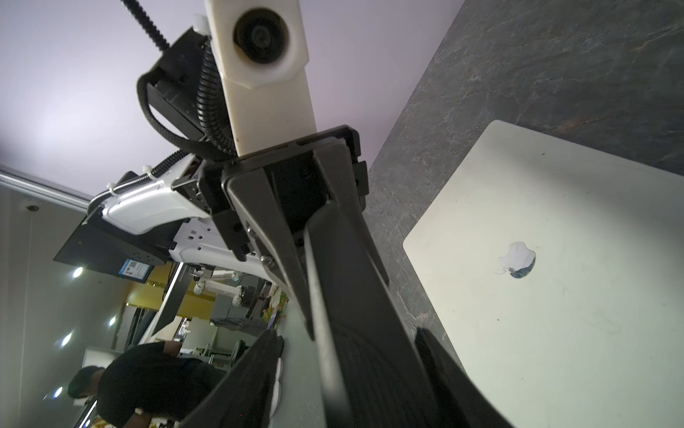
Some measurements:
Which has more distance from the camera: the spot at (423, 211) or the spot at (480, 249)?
spot at (423, 211)
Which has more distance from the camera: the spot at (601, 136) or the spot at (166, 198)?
spot at (166, 198)
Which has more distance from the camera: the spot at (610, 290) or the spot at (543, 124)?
spot at (543, 124)
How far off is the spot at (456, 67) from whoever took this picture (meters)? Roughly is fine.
0.46
